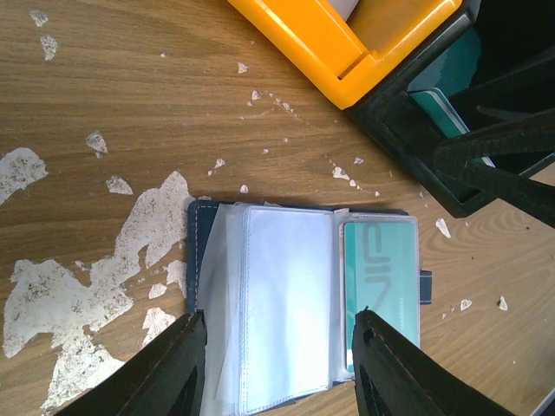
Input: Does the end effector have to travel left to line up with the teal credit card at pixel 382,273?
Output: No.
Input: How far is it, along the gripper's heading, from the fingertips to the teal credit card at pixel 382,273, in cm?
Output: 9.8 cm.
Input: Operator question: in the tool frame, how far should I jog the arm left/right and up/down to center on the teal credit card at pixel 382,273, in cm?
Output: Right: 6.3 cm; down: 5.0 cm.
